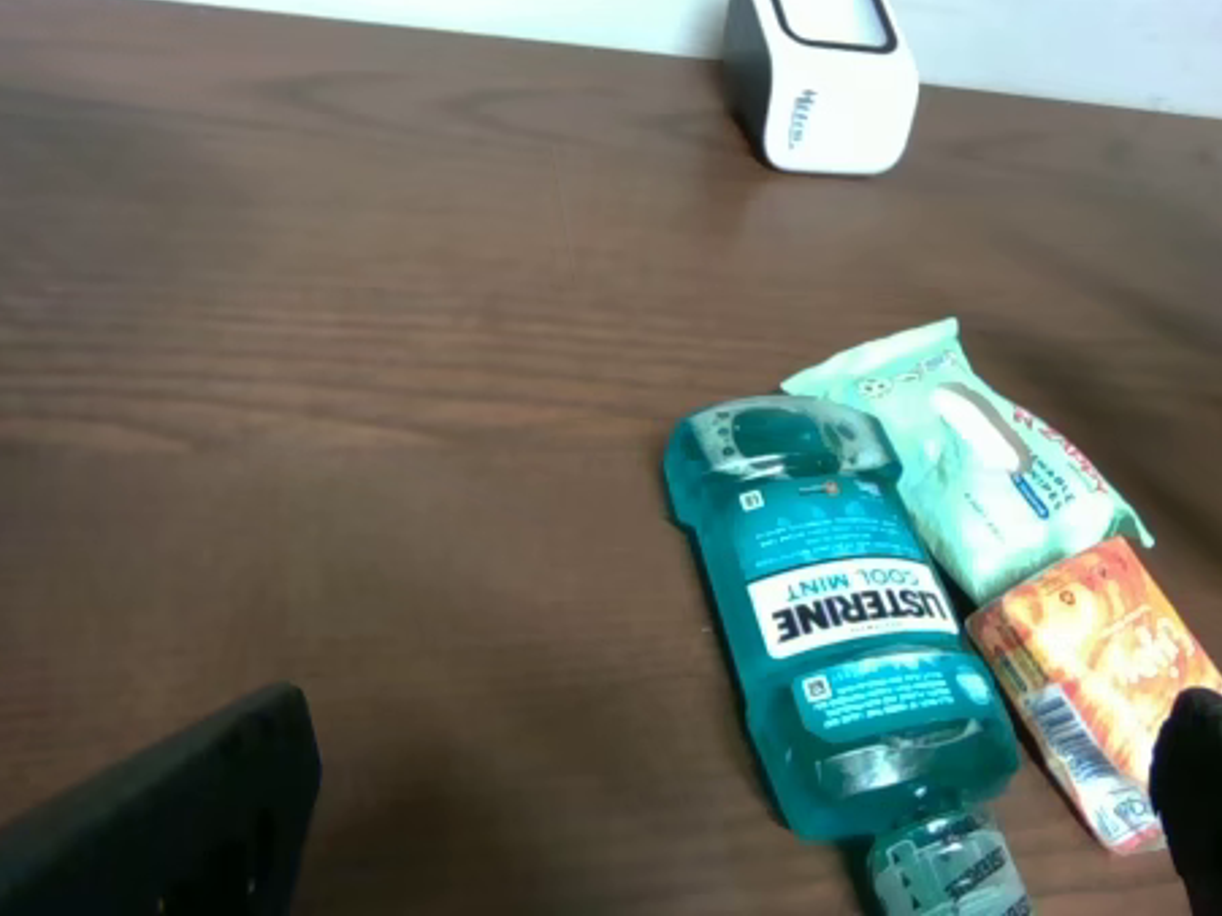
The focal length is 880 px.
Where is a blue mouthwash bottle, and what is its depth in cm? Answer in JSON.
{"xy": [876, 714], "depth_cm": 21.1}
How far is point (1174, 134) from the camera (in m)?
0.68
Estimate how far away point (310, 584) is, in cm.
24.7
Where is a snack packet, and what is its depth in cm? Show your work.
Pixel: (1093, 654)
Edges: (1040, 750), (1194, 639)
Span in the image = √((1194 − 1040)² + (750 − 639)²) = 190 px
Real span ≈ 5.2 cm
Distance = focal length × real span / span in the image = 880 × 5.2 / 190 = 24.1 cm
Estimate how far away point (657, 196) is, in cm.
44.1
